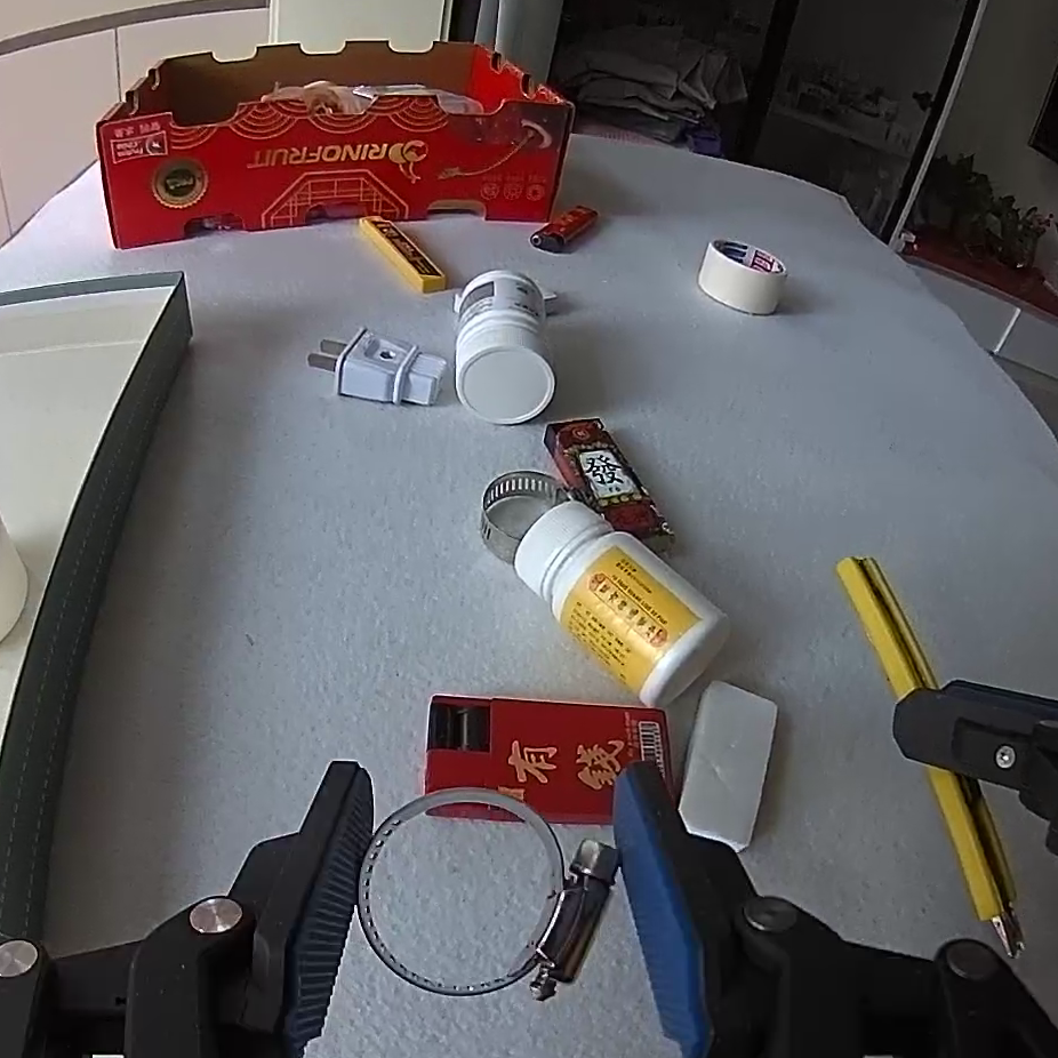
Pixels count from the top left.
### Is the yellow label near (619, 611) to the left or right of the white tray near (29, 400) in the image?
Right

### Is the yellow label too wide for the jaws at an opening of 0.02 m? Yes or no?
Yes

### which way does the white tray near (29, 400) move in the image to get to the yellow label, up or down?
Down

